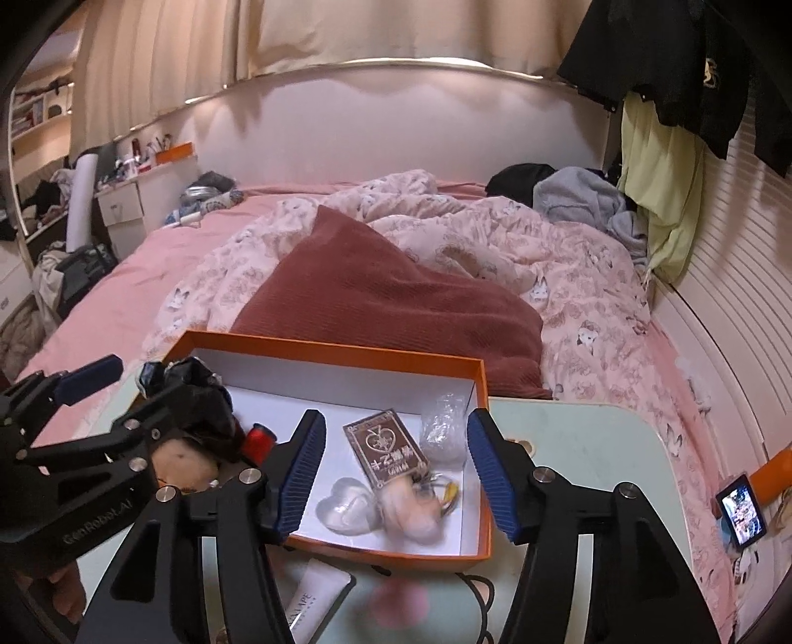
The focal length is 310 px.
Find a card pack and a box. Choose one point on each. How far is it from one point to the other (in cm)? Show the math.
Card pack: at (386, 446), depth ≈ 19.3 cm
Box: at (347, 353), depth ≈ 20.4 cm
Gap in the image plane ≈ 6.7 cm
Depth gap = 20.4 - 19.3 = 1.1 cm
Total distance = √(gap in the image plane² + depth gap²) = √(6.7² + 1.1²) = 6.8 cm
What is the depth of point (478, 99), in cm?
82.8
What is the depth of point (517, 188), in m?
0.898
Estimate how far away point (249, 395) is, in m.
0.241
